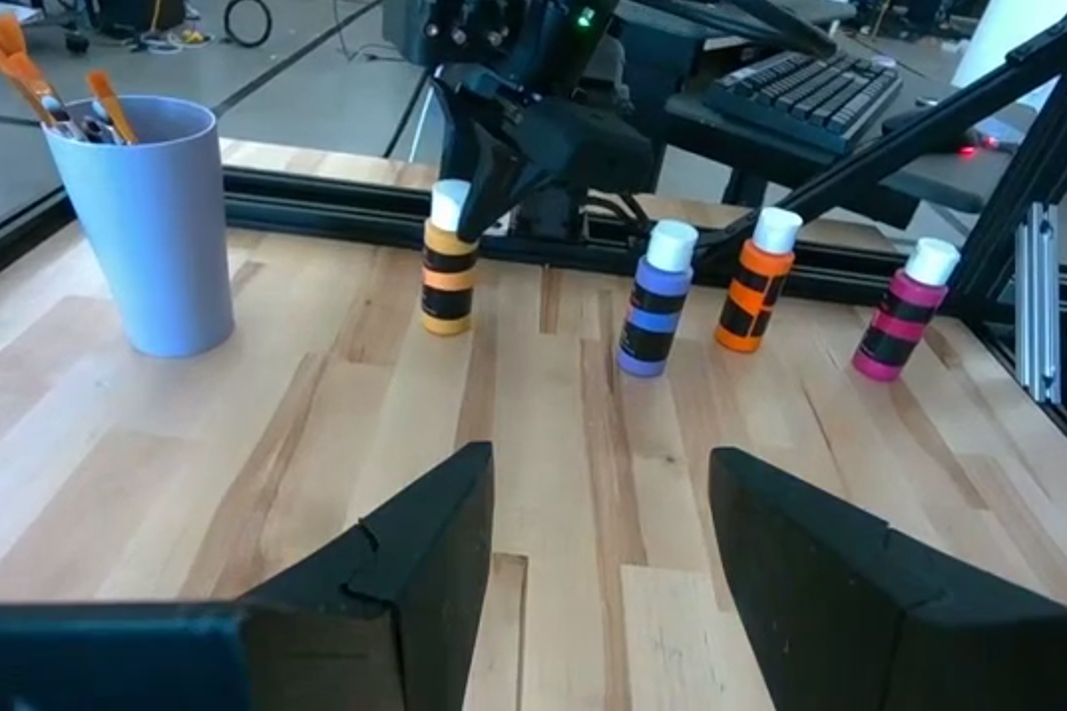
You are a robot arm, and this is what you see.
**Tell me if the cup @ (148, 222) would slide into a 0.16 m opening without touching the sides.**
yep

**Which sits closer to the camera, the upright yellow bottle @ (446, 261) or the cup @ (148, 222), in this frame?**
It's the cup.

